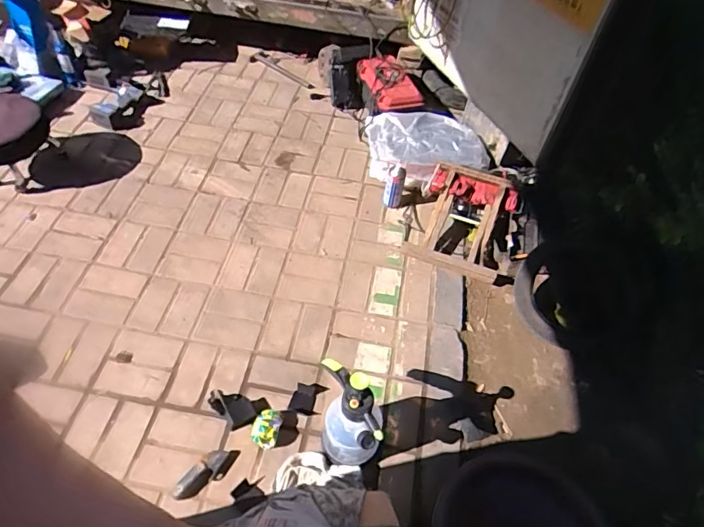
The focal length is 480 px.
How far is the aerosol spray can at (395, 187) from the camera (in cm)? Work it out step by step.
Endpoints: (399, 166), (389, 208)
Actual size ≈ 16.5 cm
Size in pixels = √((399 - 389)² + (208 - 166)²) = 43 px
Distance = focal length × actual size / size in pixels = 480 × 16.5 / 43 = 184.2 cm
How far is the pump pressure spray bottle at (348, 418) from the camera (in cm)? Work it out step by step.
Endpoints: (335, 360), (336, 464)
Actual size ≈ 24.7 cm
Size in pixels = √((336 - 335)² + (464 - 360)²) = 104 px
Distance = focal length × actual size / size in pixels = 480 × 24.7 / 104 = 114.0 cm
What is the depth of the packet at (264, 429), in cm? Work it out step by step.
Endpoints: (271, 409), (260, 448)
Actual size ≈ 10.5 cm
Size in pixels = √((271 - 260)² + (448 - 409)²) = 41 px
Distance = focal length × actual size / size in pixels = 480 × 10.5 / 41 = 122.9 cm
